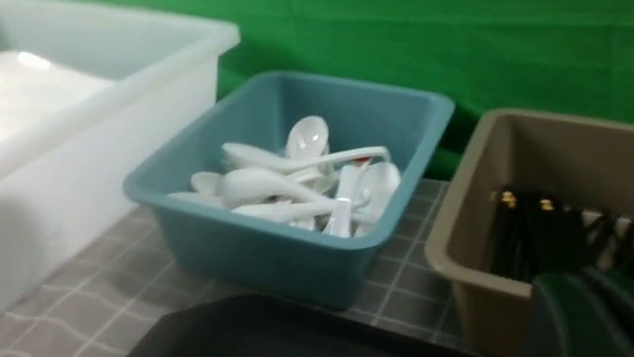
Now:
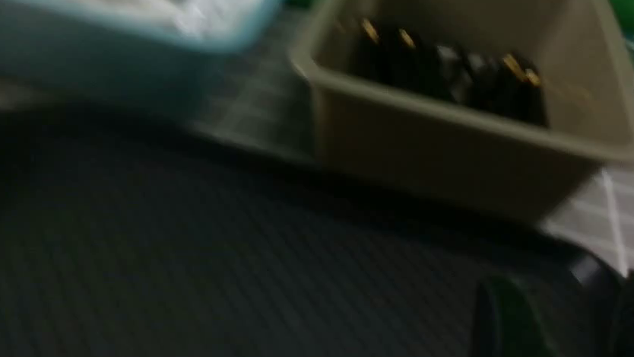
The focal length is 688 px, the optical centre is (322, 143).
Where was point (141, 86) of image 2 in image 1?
[303, 278]
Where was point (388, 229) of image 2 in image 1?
out of view
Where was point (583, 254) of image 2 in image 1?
out of view
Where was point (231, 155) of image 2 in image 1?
[383, 338]
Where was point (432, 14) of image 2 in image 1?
[568, 178]
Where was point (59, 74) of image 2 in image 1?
[238, 270]
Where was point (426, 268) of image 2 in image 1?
out of view
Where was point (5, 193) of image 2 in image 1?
out of view
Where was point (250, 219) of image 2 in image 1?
out of view
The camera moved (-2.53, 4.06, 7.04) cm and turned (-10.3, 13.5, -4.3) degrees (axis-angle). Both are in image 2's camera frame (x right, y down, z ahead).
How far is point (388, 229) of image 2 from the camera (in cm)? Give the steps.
Match in image 1: out of view, so can't triangulate
Depth ≈ 43.0 cm
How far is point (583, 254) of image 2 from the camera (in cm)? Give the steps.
Match in image 1: out of view, so can't triangulate
Depth ≈ 42.8 cm
